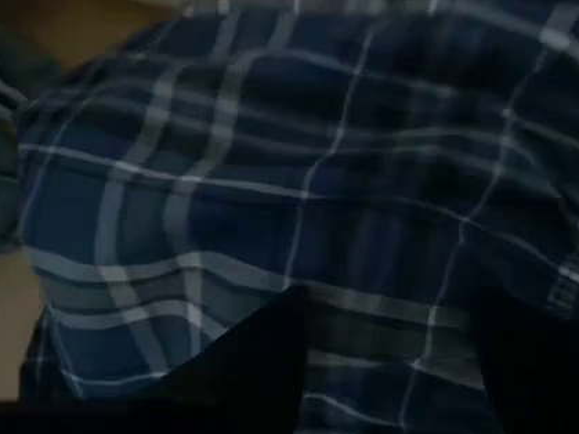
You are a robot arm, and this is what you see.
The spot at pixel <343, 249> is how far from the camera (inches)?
Close to 4.1 in.
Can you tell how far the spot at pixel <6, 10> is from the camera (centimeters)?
About 22.7 cm from the camera.
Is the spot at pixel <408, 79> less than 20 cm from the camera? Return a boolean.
true
